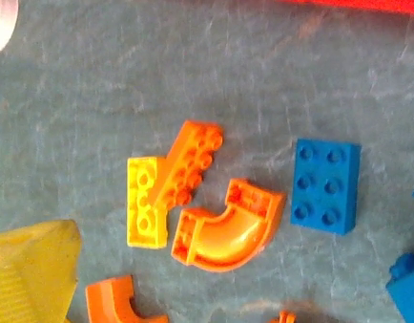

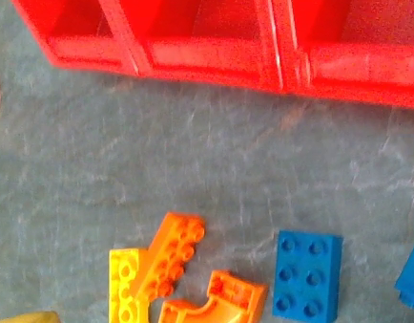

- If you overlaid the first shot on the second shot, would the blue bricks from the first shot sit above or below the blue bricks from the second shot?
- Above.
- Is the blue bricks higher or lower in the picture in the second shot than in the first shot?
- Lower.
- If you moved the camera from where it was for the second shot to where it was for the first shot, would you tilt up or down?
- Down.
